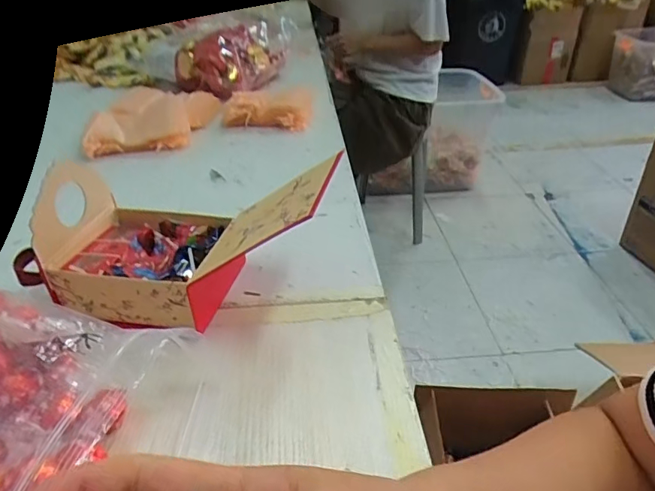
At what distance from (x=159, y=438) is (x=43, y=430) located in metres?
0.075

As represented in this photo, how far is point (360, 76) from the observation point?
5.214 feet

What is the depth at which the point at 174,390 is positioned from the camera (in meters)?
0.382

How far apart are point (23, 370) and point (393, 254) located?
1490 millimetres

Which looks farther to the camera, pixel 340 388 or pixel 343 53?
pixel 343 53

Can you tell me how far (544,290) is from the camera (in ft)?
5.214

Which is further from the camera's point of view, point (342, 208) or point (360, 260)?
point (342, 208)

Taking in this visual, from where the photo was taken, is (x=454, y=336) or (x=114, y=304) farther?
(x=454, y=336)

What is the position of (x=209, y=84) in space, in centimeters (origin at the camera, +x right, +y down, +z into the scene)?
(-24.0, -32.9, 98.4)

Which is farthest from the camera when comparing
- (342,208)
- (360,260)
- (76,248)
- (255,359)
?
(342,208)

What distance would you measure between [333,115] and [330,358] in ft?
2.033

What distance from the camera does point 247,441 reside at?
1.134 ft

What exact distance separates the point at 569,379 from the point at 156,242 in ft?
3.793

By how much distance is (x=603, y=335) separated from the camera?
1.432 m

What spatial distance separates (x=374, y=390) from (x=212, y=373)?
132 millimetres

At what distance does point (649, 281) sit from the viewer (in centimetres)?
155.8

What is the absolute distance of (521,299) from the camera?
153.9cm

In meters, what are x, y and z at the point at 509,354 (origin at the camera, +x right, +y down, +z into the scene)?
(0.511, 0.306, 1.353)

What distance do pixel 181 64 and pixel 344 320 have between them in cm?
75.1

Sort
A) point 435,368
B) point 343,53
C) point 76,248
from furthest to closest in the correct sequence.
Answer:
point 343,53, point 435,368, point 76,248

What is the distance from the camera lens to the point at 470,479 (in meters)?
0.218

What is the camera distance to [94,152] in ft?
2.459

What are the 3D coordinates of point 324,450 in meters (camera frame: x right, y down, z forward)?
(-0.002, 0.144, 0.339)
